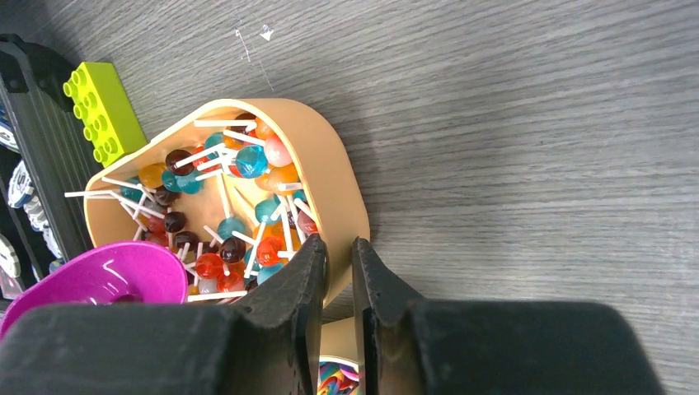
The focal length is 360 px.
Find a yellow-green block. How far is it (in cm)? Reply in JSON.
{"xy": [93, 88], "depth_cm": 22.9}
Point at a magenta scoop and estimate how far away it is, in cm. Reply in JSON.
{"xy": [127, 271], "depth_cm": 19.2}
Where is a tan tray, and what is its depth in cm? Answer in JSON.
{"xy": [307, 133], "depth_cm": 14.1}
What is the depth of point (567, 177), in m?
0.128
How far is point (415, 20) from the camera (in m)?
0.139
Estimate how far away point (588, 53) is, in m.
0.115
